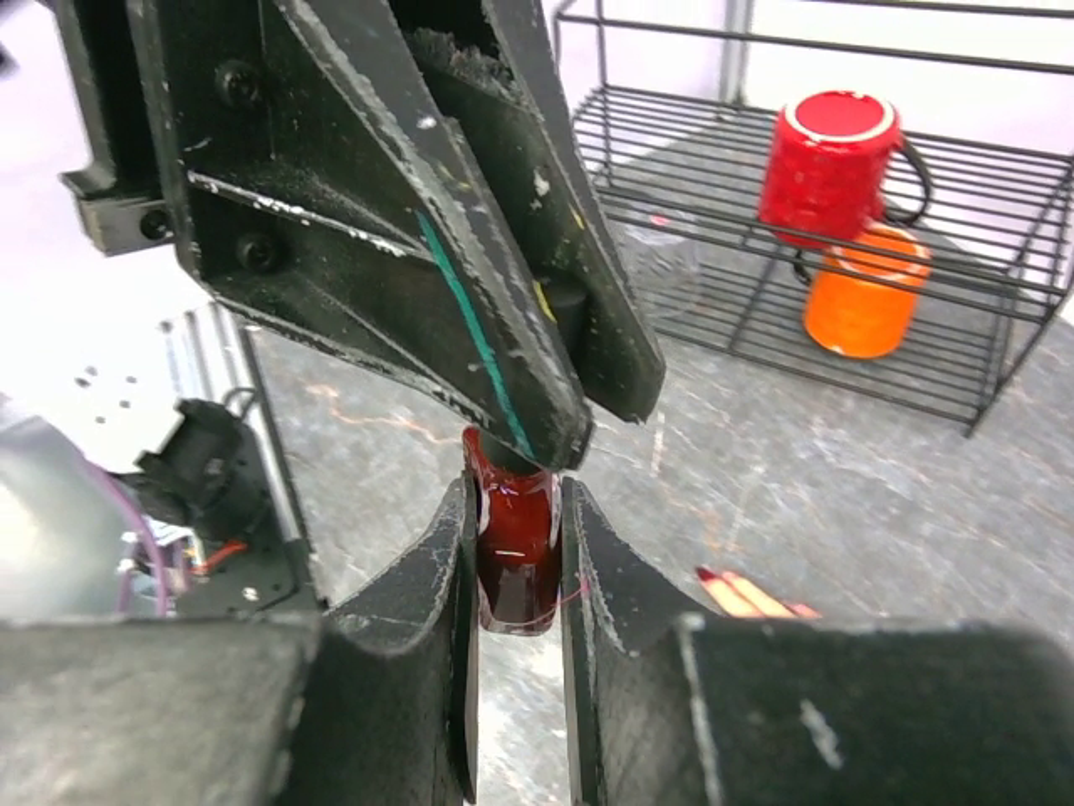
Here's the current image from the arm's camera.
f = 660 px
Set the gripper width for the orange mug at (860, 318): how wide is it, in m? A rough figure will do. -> 0.08 m
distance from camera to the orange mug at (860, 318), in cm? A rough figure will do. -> 56 cm
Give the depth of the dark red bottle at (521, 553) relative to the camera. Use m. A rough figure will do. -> 0.12 m
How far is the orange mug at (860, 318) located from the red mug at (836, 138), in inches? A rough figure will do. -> 7 in
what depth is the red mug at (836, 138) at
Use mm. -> 442 mm
